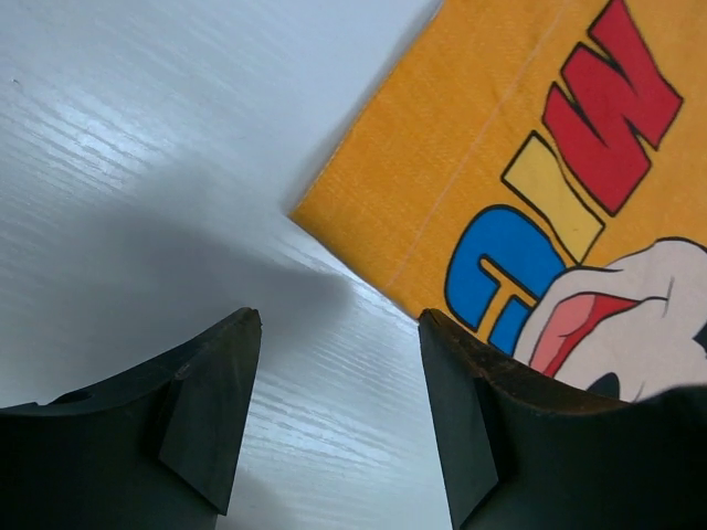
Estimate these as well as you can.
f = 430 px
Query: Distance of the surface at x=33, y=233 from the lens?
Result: about 12 cm
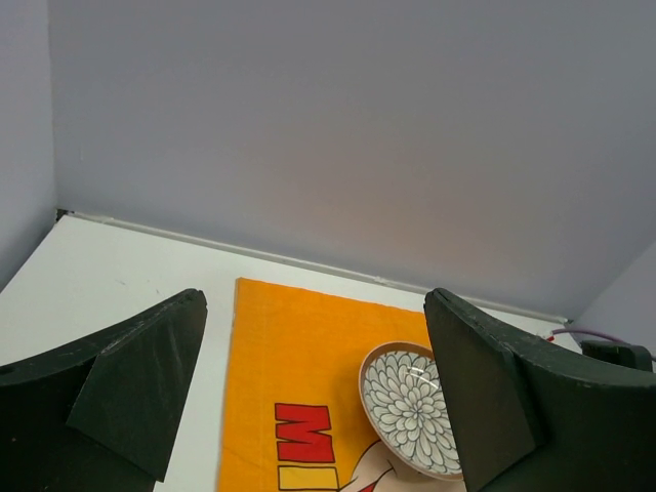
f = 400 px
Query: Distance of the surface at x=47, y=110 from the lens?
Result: about 58 cm
